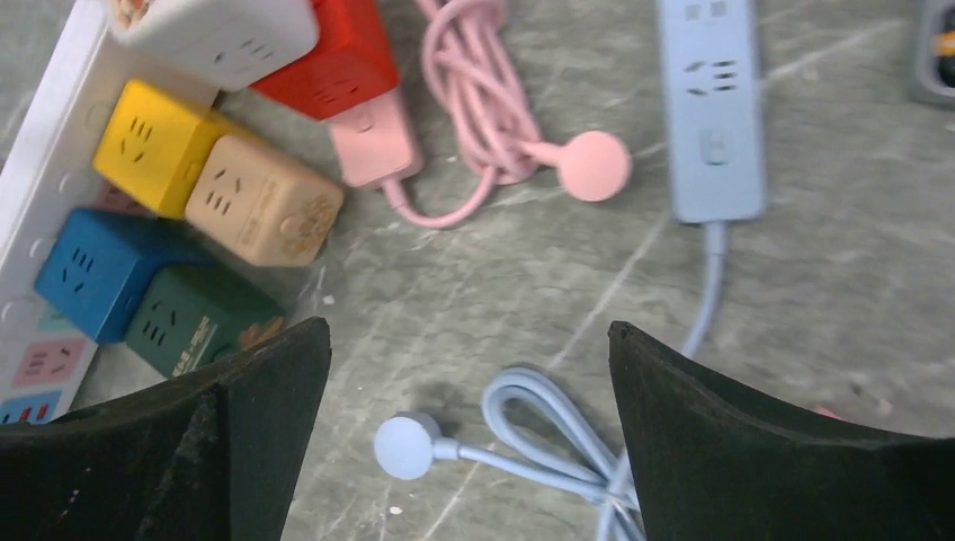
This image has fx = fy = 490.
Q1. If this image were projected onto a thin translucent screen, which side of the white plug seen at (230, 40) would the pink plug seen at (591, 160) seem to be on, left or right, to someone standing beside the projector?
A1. right

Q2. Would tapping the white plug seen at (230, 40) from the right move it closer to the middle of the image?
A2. no

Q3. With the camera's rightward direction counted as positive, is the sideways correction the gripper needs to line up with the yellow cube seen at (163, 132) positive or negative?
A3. negative

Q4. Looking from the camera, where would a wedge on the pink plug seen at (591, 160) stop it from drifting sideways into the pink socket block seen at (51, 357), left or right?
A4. left

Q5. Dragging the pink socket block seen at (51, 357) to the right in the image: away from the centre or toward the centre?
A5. toward the centre

